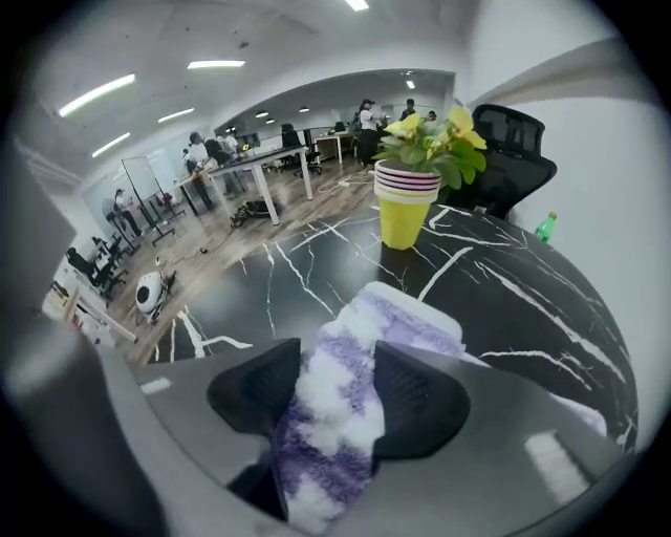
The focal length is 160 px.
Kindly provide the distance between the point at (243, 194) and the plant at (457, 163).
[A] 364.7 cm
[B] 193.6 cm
[A] 364.7 cm
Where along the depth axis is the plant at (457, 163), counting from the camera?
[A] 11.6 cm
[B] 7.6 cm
[A] 11.6 cm
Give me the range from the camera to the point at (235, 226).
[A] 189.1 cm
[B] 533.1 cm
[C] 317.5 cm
[A] 189.1 cm
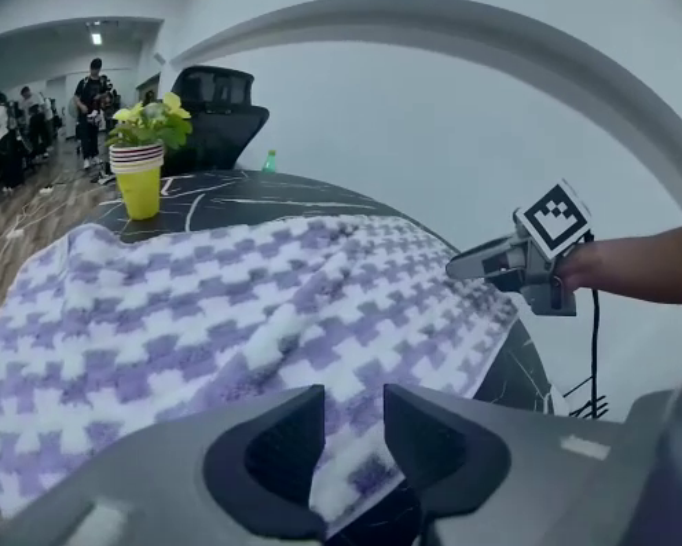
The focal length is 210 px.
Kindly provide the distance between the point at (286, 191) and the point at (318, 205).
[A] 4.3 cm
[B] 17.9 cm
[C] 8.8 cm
[C] 8.8 cm
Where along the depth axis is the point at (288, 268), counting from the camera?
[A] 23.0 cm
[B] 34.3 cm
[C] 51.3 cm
[A] 23.0 cm
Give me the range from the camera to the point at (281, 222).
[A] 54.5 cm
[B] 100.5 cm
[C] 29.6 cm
[C] 29.6 cm
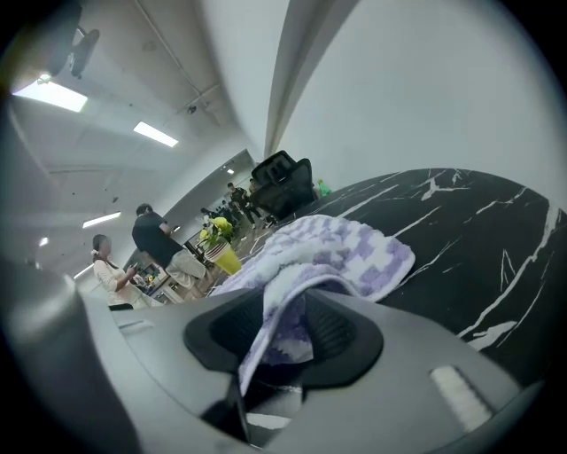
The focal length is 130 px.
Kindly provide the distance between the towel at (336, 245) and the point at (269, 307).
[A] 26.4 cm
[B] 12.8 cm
[B] 12.8 cm
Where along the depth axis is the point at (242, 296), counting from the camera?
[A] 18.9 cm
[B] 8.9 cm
[B] 8.9 cm
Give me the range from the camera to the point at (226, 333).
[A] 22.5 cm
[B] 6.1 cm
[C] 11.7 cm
[B] 6.1 cm
